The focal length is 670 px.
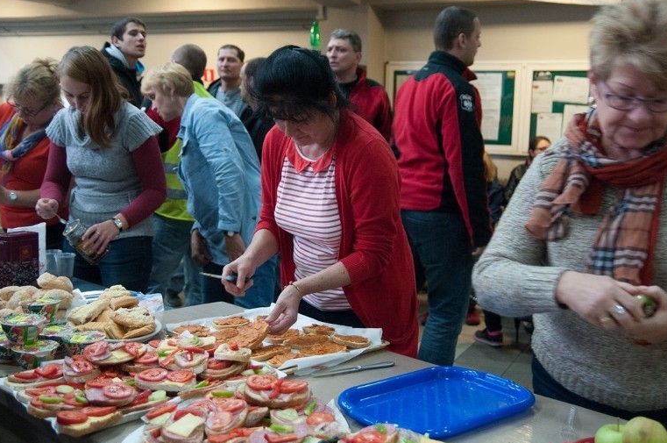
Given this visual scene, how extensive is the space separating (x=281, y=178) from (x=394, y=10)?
4.43 m

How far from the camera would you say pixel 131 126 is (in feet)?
8.06

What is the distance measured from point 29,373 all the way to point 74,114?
1335 mm

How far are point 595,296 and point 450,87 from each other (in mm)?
1879

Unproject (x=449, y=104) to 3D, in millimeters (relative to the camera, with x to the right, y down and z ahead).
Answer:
(500, -504, 2897)

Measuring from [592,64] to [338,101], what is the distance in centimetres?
71

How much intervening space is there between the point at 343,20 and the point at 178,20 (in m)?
1.92

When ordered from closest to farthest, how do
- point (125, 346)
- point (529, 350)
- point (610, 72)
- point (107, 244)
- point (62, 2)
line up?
point (610, 72), point (125, 346), point (107, 244), point (529, 350), point (62, 2)

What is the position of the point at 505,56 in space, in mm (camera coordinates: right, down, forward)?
(1442, -1383, 5617)

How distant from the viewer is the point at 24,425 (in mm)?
1456

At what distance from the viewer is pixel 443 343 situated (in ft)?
9.71

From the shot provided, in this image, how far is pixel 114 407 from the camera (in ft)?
4.10

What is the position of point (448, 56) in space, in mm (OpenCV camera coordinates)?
(515, -740, 3003)

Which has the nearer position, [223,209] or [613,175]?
[613,175]

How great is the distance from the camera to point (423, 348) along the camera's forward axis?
2.99 meters

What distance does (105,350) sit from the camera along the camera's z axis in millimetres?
1424

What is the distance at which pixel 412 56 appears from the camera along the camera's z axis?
235 inches

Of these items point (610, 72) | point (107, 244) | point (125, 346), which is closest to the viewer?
point (610, 72)

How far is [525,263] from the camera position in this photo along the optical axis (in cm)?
139

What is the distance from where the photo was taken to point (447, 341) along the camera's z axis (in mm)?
2962

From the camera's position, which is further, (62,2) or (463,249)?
(62,2)

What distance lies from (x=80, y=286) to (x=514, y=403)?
5.20ft

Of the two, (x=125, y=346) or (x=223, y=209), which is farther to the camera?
(x=223, y=209)
